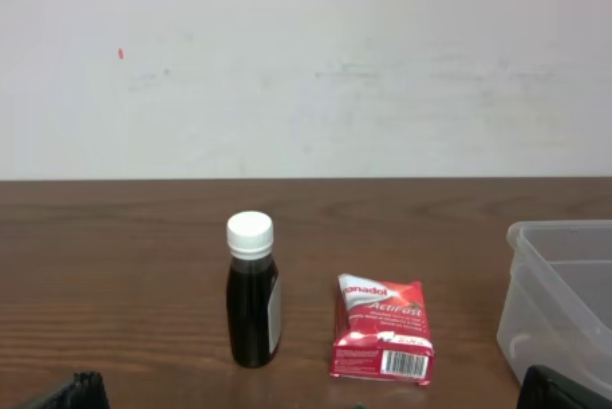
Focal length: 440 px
Let's figure out how wide the bottle is. Give it in cm. Format: JSON
=> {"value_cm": 3.6}
what depth is the bottle at
Give it in cm. Format: JSON
=> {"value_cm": 29.3}
